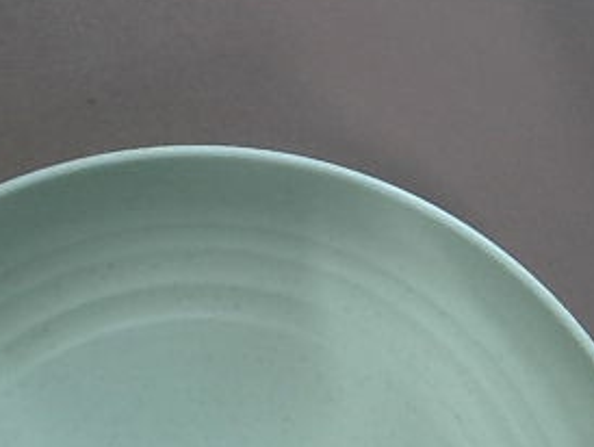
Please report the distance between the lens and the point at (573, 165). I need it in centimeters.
27.0 centimetres
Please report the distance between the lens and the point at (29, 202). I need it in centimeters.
23.0 centimetres
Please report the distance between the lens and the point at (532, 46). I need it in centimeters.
27.1 centimetres
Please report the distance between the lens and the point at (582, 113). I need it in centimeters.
27.1 centimetres
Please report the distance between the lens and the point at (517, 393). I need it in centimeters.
24.8 centimetres
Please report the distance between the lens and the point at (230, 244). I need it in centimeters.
24.8 centimetres
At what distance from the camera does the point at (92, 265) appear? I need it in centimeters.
24.2 centimetres
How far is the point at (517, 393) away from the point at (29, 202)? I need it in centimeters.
12.6 centimetres
